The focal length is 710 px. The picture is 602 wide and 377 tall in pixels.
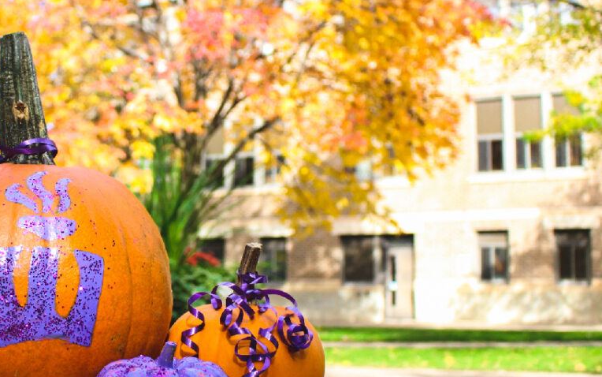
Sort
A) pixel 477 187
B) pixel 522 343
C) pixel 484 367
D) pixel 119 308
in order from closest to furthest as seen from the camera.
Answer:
pixel 119 308 < pixel 484 367 < pixel 522 343 < pixel 477 187

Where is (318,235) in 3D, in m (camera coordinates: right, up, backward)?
(0.59, -1.58, -23.88)

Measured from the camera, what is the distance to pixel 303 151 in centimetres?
1337

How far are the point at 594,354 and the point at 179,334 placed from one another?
11120 mm

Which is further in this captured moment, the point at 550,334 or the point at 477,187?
the point at 477,187

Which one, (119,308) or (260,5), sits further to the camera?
(260,5)

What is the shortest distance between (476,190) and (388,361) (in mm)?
12727

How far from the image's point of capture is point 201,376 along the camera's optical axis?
2.20 meters

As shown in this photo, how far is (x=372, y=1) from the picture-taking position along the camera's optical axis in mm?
12047

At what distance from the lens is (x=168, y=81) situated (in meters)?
11.7

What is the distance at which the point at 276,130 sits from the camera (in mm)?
13686

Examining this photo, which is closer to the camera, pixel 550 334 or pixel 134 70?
pixel 134 70

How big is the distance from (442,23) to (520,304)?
41.0ft

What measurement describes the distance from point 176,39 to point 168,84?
567 cm

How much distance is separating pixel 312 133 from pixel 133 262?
32.7 feet

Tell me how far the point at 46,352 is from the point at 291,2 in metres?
13.5

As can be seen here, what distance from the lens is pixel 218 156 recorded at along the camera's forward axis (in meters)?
24.6

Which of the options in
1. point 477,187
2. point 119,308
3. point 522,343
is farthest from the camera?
point 477,187

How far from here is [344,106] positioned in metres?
12.3

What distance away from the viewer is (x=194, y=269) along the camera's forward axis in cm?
577

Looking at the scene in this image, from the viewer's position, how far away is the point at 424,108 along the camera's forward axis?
42.9ft

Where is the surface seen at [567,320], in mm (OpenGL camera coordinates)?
(7988, -3960, -21362)

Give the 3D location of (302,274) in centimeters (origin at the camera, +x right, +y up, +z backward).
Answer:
(4, -291, -2381)
